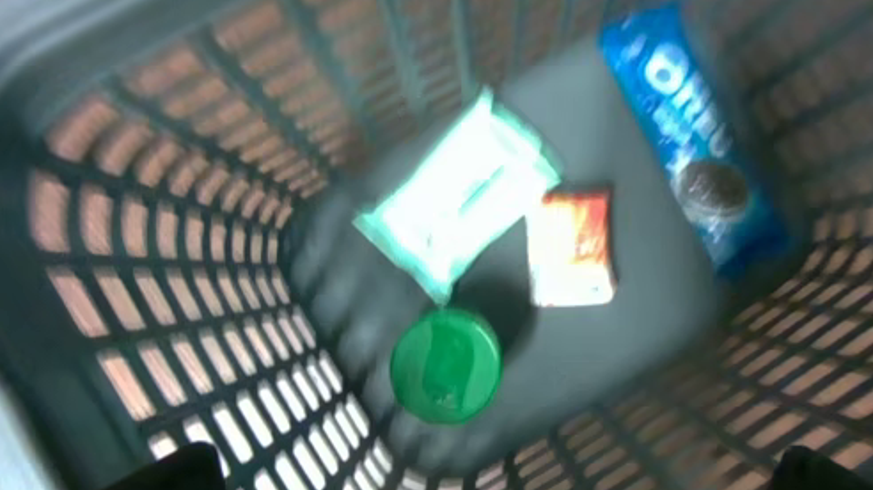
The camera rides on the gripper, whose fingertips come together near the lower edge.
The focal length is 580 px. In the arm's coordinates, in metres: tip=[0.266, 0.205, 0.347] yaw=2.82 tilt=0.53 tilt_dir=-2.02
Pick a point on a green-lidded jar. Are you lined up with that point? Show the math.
Green-lidded jar: at (448, 352)
Going straight down, the gripper lands at: (462, 358)
Offset right in the image ≈ -0.008 m
Offset up in the image ≈ 0.003 m
Image right, in the arm's axes = (cos(yaw), sin(yaw)) = (cos(2.82), sin(2.82)) = (-0.949, 0.316)
Image up, in the arm's axes = (-sin(yaw), cos(yaw)) = (-0.316, -0.949)
Move = offset right × image right + offset up × image up = -0.008 × (-0.949, 0.316) + 0.003 × (-0.316, -0.949) = (0.007, -0.005) m
Goal = tip + move = (0.266, 0.205) + (0.007, -0.005) = (0.273, 0.200) m
Length of the move = √(0.007² + (-0.005)²) = 0.009 m
Lined up (within 0.02 m)? 0.009 < 0.02, so yes
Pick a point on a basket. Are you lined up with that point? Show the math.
Basket: at (176, 91)
Going straight down, the gripper lands at: (462, 358)
Offset right in the image ≈ -0.115 m
Offset up in the image ≈ 0.110 m
Image right, in the arm's axes = (cos(yaw), sin(yaw)) = (cos(2.82), sin(2.82)) = (-0.949, 0.316)
Image up, in the arm's axes = (-sin(yaw), cos(yaw)) = (-0.316, -0.949)
Move = offset right × image right + offset up × image up = -0.115 × (-0.949, 0.316) + 0.110 × (-0.316, -0.949) = (0.074, -0.141) m
Goal = tip + move = (0.266, 0.205) + (0.074, -0.141) = (0.340, 0.064) m
Length of the move = √(0.074² + (-0.141)²) = 0.159 m
Lined up (within 0.02 m)? 0.159 ≥ 0.02, so no
